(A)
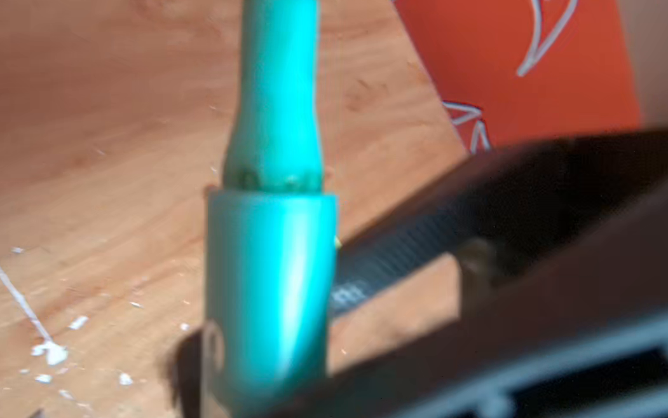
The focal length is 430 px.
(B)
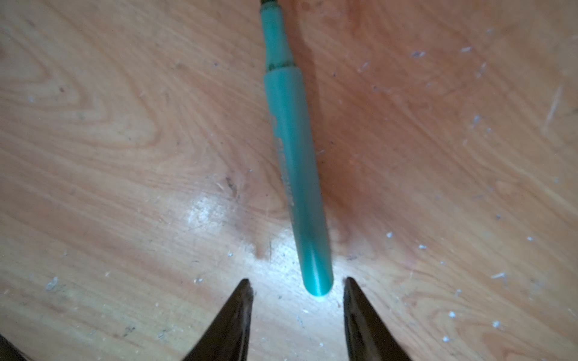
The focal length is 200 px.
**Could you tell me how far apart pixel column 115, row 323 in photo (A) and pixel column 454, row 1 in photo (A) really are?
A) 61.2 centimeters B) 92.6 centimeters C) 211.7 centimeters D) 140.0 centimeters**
A) 61.2 centimeters

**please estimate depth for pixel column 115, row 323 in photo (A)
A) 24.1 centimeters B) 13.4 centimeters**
A) 24.1 centimeters

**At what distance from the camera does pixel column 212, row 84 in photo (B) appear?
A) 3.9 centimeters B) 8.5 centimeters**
B) 8.5 centimeters

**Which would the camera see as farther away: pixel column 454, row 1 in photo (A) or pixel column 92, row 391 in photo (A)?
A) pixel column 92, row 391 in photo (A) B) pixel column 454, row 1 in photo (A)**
B) pixel column 454, row 1 in photo (A)

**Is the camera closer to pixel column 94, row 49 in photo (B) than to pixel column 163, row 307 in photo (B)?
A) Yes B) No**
A) Yes

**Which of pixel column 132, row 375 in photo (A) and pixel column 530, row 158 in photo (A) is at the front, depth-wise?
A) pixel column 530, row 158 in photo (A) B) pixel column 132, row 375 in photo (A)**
A) pixel column 530, row 158 in photo (A)

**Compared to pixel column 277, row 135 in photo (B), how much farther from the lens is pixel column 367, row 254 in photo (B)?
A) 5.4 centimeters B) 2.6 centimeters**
B) 2.6 centimeters

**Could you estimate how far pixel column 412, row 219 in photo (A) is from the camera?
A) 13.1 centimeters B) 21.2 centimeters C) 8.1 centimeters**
C) 8.1 centimeters

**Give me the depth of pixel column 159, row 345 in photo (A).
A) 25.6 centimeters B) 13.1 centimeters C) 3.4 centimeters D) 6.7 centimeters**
A) 25.6 centimeters

